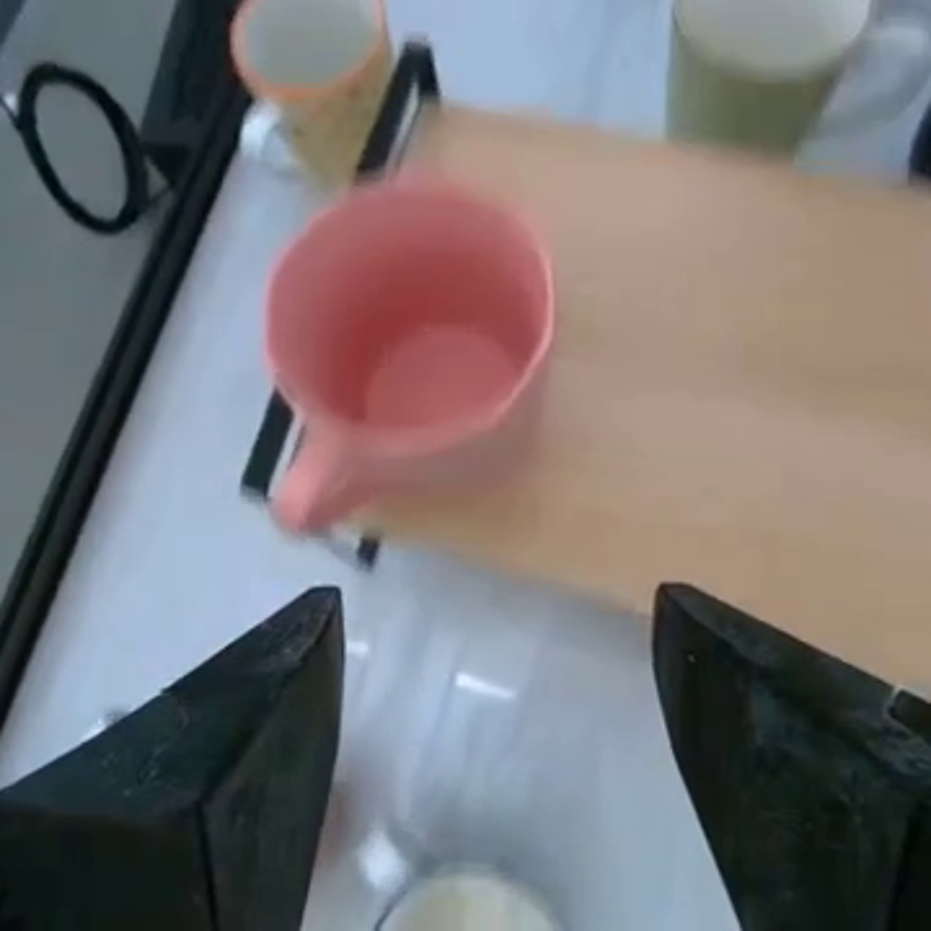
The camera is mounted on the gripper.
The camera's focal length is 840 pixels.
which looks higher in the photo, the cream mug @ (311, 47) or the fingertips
The cream mug @ (311, 47).
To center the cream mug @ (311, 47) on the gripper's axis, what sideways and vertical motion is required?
Left by 0.080 metres; up by 0.119 metres.
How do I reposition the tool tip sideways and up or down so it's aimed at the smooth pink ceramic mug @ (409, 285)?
Left by 0.019 metres; up by 0.019 metres.
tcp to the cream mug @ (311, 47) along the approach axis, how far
0.412 metres.
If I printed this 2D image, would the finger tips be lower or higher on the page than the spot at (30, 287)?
Lower.
